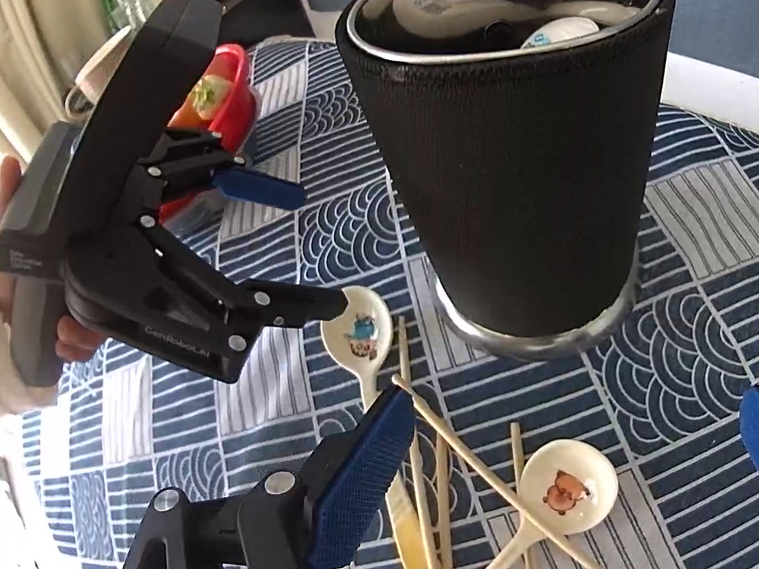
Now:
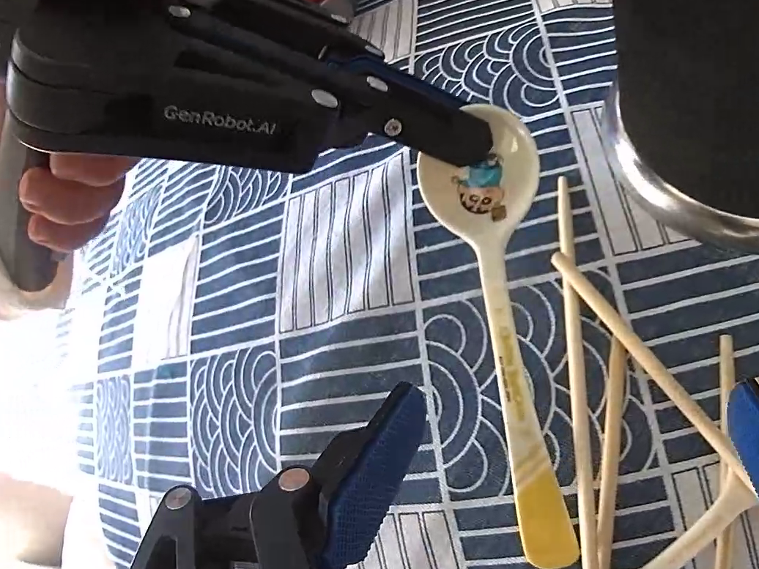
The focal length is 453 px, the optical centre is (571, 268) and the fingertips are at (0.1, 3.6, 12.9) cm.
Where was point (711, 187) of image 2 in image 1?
[502, 320]
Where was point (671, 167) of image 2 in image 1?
[472, 309]
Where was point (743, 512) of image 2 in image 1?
[538, 543]
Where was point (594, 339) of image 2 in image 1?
[425, 430]
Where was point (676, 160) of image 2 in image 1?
[475, 305]
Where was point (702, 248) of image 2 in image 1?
[498, 361]
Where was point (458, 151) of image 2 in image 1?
[321, 314]
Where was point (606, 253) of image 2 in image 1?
[431, 370]
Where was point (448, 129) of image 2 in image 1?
[312, 305]
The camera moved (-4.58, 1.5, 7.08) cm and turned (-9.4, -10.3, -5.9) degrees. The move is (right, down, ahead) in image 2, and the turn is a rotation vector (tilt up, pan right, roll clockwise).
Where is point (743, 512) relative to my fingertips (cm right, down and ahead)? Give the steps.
In image 1: (538, 543)
Lens distortion: too large to triangulate
Depth by eye ~ 12.2 cm
Right of the camera ~ 5.5 cm
Down from the camera ~ 7.9 cm
From the fingertips = (right, down, depth) - fingertips = (5.5, 7.9, 12.2) - (0.1, 3.6, 12.9) = (5.4, 4.3, -0.7) cm
Between the fingers? no
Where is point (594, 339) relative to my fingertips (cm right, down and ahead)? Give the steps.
In image 1: (425, 430)
Lens distortion: too large to triangulate
Depth by eye ~ 15.0 cm
Right of the camera = (x - centre x) * depth / focal length = (594 - 571) * 15.0 / 453 = 0.8 cm
Down from the camera = (y - centre y) * depth / focal length = (339 - 268) * 15.0 / 453 = 2.4 cm
From the fingertips = (right, down, depth) - fingertips = (0.8, 2.4, 15.0) - (0.1, 3.6, 12.9) = (0.7, -1.2, 2.1) cm
Between the fingers? no
